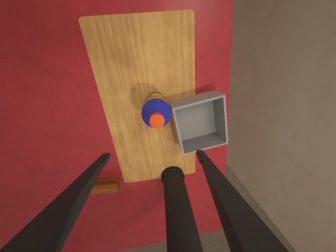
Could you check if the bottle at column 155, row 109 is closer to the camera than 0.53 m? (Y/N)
Y

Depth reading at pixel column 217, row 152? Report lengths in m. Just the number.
0.507

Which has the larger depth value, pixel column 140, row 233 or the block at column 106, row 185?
pixel column 140, row 233

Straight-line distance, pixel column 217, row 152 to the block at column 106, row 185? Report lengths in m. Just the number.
0.418

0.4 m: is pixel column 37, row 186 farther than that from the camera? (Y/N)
Y

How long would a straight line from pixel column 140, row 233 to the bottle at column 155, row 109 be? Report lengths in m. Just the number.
0.678

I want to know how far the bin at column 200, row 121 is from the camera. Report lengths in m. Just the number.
0.444

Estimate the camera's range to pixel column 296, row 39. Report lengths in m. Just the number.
0.455

